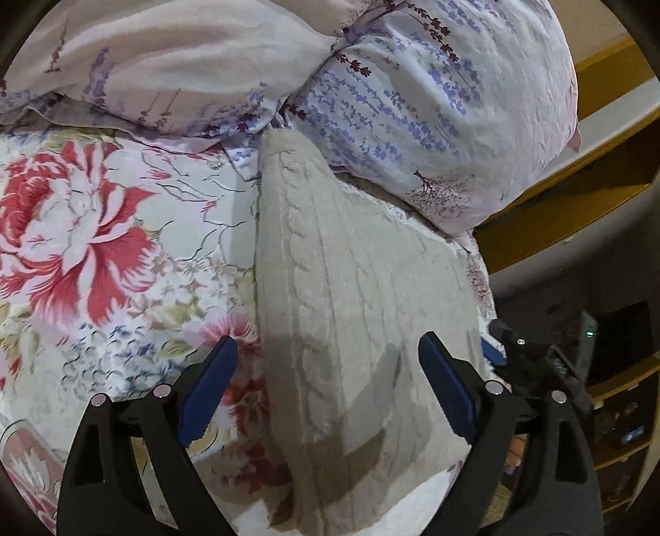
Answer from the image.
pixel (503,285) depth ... 68.5 inches
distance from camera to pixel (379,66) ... 6.2 inches
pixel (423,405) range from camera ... 5.0 inches
